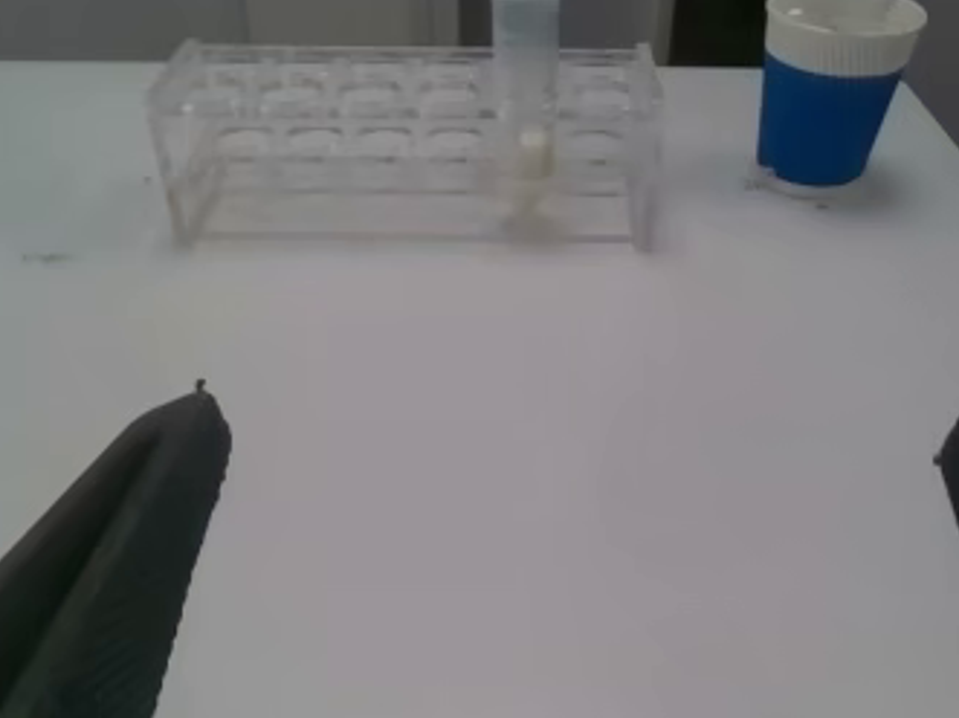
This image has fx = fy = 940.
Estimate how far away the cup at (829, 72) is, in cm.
47.4
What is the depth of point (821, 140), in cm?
48.5
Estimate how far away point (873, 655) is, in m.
0.294
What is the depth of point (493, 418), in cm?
37.5
